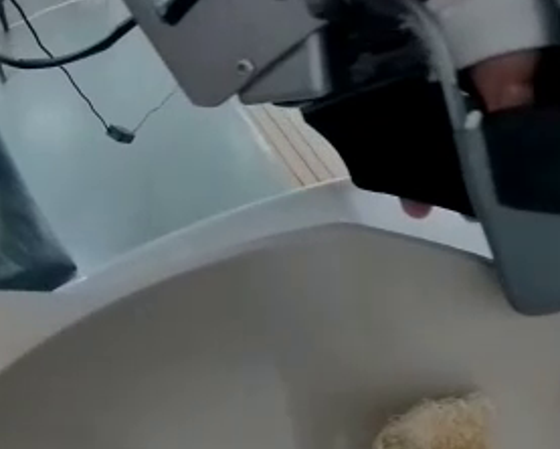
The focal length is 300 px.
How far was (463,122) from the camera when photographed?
80mm

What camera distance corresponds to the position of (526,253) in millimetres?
80

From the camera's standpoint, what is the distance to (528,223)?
0.252 ft

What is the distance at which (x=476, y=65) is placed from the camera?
2.96 inches

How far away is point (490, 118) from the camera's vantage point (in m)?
0.073

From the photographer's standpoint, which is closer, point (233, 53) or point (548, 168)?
point (548, 168)

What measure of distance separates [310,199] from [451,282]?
7.8 cm

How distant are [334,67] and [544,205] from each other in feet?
0.292

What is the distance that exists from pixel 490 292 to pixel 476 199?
0.037 metres

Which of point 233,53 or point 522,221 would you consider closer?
point 522,221

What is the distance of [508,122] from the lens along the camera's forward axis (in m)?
0.069

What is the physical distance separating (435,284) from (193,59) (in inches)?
4.82

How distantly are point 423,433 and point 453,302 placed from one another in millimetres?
51

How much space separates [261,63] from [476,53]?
69mm

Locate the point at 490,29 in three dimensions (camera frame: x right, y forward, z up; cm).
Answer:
(5.1, 6.8, 5.8)

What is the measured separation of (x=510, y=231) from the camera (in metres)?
0.081

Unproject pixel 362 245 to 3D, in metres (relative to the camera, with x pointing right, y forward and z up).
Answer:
(0.026, 0.096, -0.006)

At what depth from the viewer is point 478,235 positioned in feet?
0.558

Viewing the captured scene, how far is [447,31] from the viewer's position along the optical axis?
2.97 inches

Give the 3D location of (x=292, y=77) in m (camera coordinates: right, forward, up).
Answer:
(0.002, 0.112, 0.052)
